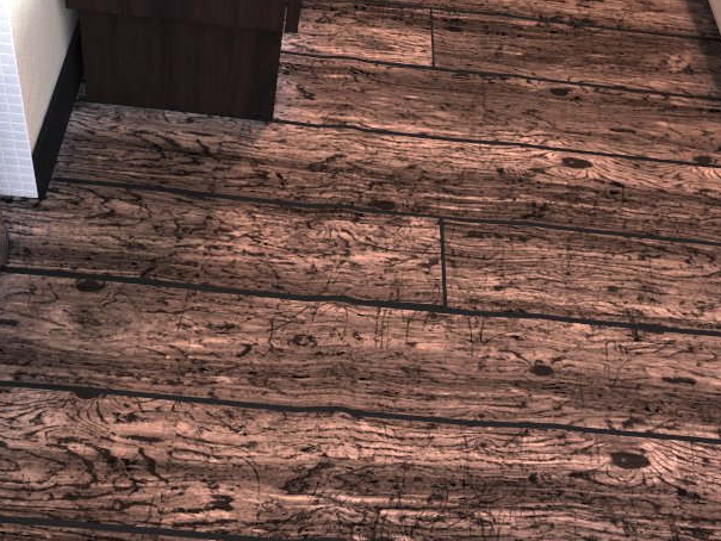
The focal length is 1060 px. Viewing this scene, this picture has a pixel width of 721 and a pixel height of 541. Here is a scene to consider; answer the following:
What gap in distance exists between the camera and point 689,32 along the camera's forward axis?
222 centimetres

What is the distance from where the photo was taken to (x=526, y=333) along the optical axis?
1.60m

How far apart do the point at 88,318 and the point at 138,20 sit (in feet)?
1.64

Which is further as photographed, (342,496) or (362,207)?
(362,207)

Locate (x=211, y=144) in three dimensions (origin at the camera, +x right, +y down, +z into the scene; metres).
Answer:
(-0.25, -0.21, 1.79)

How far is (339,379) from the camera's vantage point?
4.93 ft

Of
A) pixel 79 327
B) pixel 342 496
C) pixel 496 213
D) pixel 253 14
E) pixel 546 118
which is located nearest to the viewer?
pixel 342 496

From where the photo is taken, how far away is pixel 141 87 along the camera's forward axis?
1799 millimetres

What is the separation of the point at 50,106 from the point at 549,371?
87cm

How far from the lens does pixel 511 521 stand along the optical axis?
1.39 meters

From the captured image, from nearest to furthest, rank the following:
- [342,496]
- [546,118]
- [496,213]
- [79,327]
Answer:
1. [342,496]
2. [79,327]
3. [496,213]
4. [546,118]

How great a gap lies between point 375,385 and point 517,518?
0.89ft

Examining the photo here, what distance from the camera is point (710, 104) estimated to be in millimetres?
2059

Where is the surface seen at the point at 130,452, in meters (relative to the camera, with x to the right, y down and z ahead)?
(-0.30, 0.24, 1.38)

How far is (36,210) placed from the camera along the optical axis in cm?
164

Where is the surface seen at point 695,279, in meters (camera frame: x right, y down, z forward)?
(0.55, 0.01, 1.73)

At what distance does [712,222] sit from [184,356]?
94cm

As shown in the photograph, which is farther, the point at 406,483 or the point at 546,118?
the point at 546,118

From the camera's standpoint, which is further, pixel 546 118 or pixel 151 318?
pixel 546 118

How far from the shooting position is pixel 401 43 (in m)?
2.06

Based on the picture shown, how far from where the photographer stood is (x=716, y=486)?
1.47 meters

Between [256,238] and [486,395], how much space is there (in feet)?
1.43

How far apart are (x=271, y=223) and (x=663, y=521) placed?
74 cm
